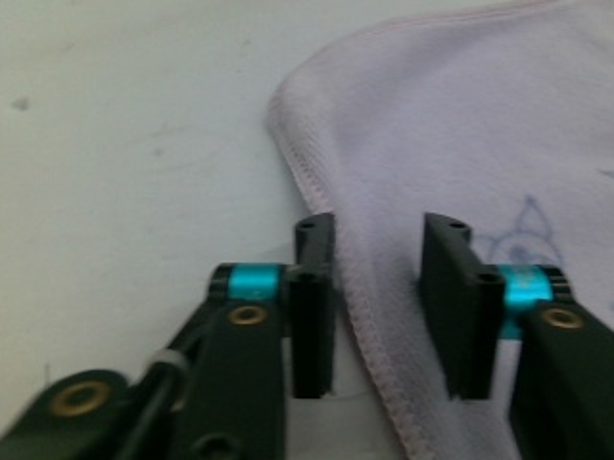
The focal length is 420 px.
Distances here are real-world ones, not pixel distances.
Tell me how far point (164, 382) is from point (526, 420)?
2.28 inches

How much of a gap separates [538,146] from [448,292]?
0.272ft

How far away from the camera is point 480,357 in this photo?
70 millimetres

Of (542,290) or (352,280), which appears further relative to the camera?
(352,280)

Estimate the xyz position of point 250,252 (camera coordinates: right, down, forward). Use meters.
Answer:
(-0.015, 0.006, 0.117)

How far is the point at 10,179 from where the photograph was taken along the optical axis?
0.134 meters

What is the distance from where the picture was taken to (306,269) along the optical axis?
73 mm

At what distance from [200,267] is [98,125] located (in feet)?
0.226

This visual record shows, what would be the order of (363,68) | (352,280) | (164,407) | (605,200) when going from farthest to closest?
(363,68) → (605,200) → (352,280) → (164,407)

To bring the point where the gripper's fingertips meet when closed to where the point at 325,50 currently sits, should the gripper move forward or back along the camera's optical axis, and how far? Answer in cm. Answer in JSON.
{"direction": "forward", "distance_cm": 3.4}

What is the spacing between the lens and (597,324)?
0.063 meters

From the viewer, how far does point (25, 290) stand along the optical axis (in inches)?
4.48

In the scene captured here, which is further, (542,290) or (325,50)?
(325,50)

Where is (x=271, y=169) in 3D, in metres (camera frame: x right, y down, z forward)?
(-0.011, -0.019, 0.130)

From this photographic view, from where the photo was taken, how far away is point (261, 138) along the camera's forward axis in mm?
140

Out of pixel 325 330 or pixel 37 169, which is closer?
pixel 325 330

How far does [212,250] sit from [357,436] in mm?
61

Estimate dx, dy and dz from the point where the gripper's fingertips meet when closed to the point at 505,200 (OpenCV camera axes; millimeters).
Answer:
(37, -15, 2)

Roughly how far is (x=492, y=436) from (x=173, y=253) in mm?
89

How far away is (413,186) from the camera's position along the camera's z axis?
109 mm

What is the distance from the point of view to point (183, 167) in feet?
0.441

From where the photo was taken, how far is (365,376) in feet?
0.284

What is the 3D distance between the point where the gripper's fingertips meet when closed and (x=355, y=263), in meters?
0.019

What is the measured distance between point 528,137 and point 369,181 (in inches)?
2.52

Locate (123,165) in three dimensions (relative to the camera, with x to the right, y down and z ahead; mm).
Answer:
(-58, -20, 136)

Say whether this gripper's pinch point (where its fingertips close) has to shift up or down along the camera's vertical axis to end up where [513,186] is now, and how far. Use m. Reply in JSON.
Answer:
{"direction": "up", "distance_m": 0.019}

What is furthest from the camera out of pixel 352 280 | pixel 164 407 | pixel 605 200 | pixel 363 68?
pixel 363 68
